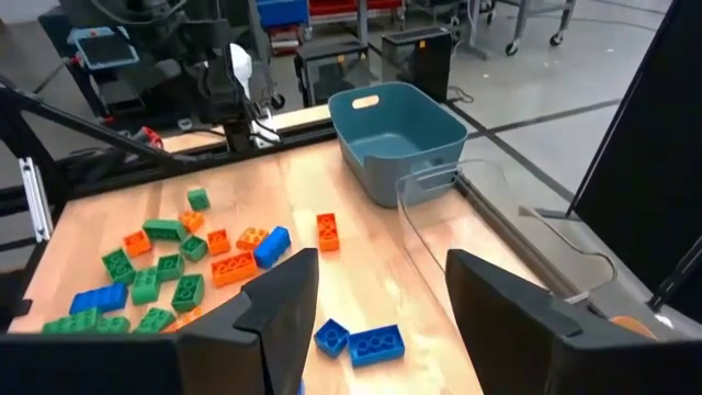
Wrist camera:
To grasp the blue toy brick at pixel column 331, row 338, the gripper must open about 37 millimetres.
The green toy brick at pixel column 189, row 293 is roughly 39 millimetres across.
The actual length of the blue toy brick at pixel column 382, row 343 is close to 65 millimetres.
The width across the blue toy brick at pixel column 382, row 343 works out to 37 millimetres.
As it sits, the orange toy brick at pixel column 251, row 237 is 22 millimetres tall.
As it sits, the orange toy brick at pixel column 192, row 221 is 22 millimetres tall.
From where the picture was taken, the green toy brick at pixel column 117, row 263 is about 540 millimetres away.
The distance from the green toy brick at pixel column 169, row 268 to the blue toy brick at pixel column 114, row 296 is 77 millimetres.
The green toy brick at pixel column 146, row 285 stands 23 millimetres high.
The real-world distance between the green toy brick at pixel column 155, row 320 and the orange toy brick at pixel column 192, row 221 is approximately 191 millimetres.
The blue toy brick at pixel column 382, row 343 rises 23 millimetres from the work surface.
